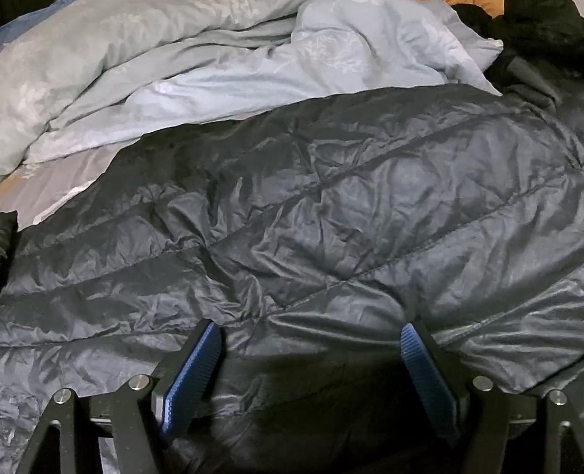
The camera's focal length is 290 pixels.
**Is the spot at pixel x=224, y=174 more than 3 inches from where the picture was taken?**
Yes.

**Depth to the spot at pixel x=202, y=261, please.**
The camera is 13.7 centimetres from the spot at pixel x=202, y=261.

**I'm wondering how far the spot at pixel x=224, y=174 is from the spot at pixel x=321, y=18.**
The distance is about 42.8 centimetres.

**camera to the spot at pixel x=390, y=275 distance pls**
That's 11.5 centimetres.

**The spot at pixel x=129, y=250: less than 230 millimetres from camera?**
Yes.

